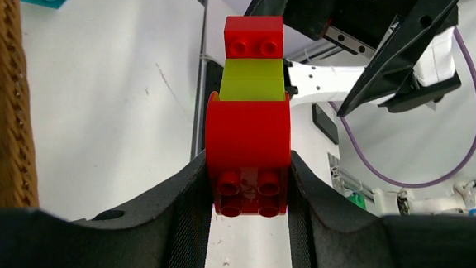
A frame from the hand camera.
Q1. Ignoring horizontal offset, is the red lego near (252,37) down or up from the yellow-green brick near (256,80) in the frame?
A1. up

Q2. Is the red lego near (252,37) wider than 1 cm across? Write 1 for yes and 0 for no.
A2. 1

